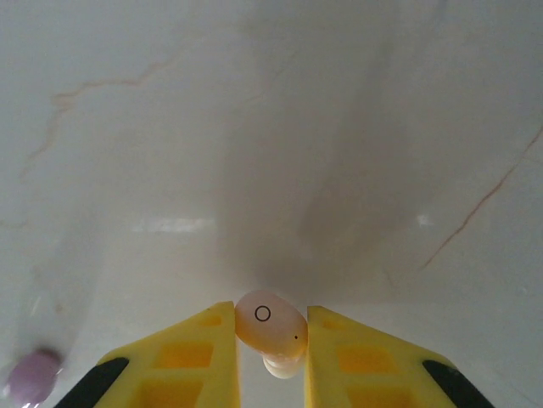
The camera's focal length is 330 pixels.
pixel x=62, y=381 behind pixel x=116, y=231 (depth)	4.0 cm
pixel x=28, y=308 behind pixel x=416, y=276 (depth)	2.8 cm
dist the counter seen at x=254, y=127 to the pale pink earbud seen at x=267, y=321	5.0 cm
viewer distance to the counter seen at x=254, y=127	7.7 cm
